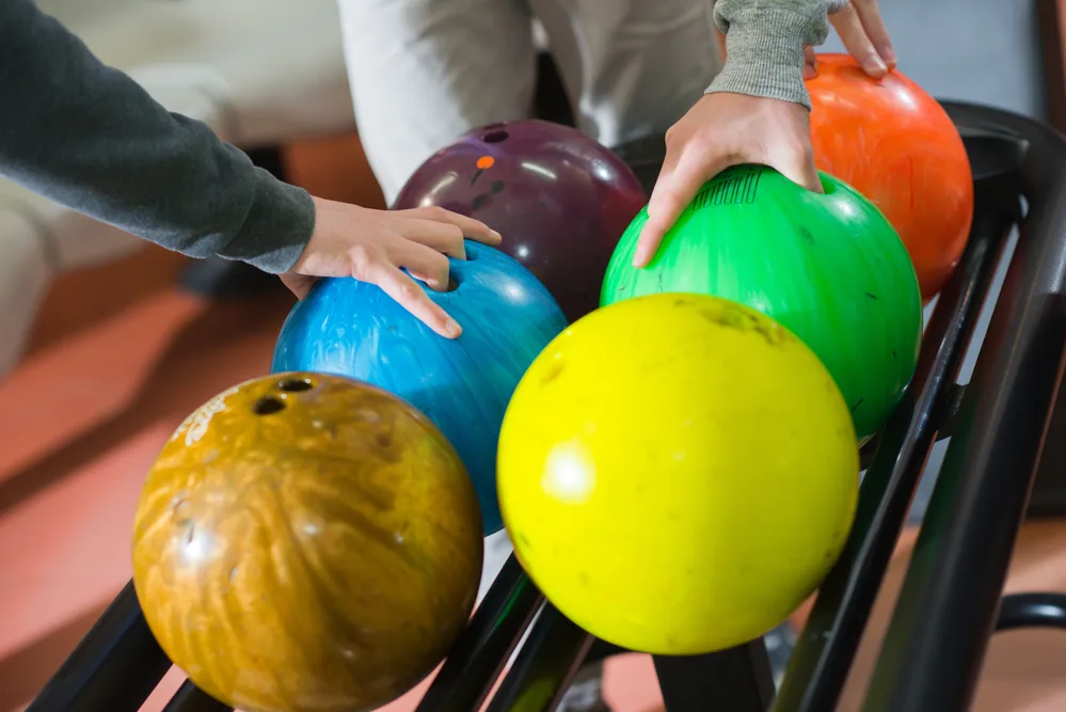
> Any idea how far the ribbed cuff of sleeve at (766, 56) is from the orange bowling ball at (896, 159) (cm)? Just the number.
14.3
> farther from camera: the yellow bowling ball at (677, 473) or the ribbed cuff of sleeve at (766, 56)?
ribbed cuff of sleeve
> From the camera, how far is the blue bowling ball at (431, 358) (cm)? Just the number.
111.2
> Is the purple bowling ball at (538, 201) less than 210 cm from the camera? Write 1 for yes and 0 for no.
1
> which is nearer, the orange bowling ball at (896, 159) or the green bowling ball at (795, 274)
green bowling ball
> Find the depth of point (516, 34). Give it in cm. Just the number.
166.0
